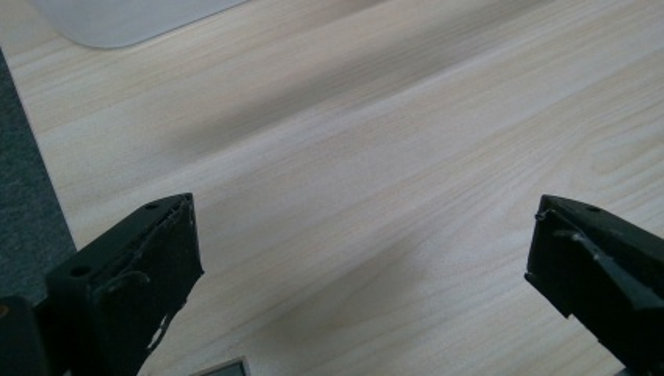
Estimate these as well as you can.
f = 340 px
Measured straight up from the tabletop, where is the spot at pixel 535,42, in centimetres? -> 0.0
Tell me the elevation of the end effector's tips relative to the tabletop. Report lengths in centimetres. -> 2.7
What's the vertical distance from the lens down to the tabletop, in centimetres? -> 13.9
